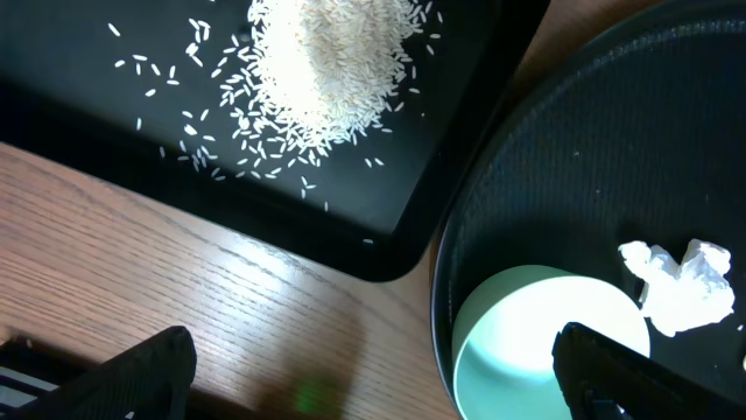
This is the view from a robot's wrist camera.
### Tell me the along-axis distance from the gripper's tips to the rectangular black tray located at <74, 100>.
The rectangular black tray located at <74, 100>: 145 millimeters.

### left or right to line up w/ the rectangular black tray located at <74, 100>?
The rectangular black tray located at <74, 100>? left.

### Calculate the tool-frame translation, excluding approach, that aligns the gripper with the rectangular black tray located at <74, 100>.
Move 169 millimeters left and 35 millimeters up.

